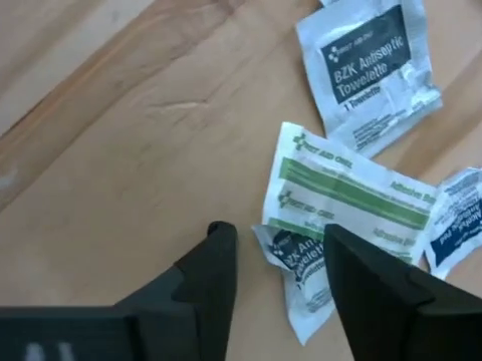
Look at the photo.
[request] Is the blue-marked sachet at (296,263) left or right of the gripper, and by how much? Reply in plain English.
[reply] 5 mm right to line up with the blue-marked sachet at (296,263).
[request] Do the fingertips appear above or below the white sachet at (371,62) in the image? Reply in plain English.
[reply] The fingertips appear below the white sachet at (371,62) in the image.
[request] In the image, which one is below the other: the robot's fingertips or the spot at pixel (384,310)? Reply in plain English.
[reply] In the image, the spot at pixel (384,310) is below the robot's fingertips.
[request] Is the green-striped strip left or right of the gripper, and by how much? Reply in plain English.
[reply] 26 mm right to line up with the green-striped strip.
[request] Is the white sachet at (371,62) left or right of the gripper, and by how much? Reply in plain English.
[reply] 29 mm right to line up with the white sachet at (371,62).
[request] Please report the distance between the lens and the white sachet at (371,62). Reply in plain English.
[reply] It's roughly 107 mm from the lens.
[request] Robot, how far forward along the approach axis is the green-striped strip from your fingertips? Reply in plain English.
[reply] Estimated 14 mm.
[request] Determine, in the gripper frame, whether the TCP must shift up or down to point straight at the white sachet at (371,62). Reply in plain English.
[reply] To aim directly at the white sachet at (371,62), the end effector must shift, in its own frame, up.
